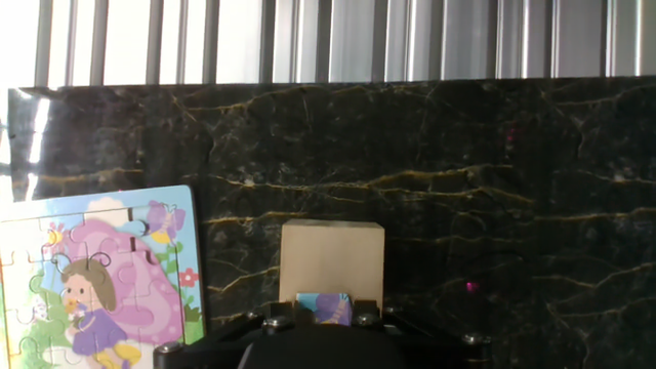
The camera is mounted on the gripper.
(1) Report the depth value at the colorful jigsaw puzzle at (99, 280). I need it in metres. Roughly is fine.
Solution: 0.32 metres
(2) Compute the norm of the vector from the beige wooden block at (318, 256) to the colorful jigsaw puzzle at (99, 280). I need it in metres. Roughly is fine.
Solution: 0.16 metres
